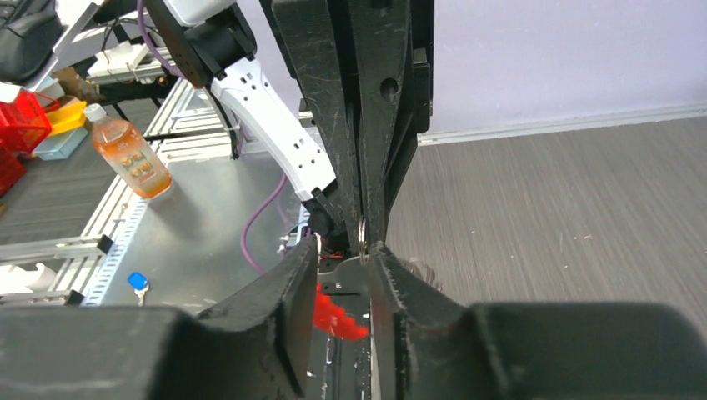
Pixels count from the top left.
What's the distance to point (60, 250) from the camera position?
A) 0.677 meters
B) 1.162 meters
A) 0.677 meters
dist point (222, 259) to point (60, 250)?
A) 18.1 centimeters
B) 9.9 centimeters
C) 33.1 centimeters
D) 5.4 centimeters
C) 33.1 centimeters
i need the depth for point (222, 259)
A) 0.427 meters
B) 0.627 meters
B) 0.627 meters
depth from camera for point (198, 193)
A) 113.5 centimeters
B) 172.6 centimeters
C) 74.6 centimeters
C) 74.6 centimeters
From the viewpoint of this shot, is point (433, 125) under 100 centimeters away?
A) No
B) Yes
B) Yes
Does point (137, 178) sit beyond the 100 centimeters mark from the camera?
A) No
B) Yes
A) No
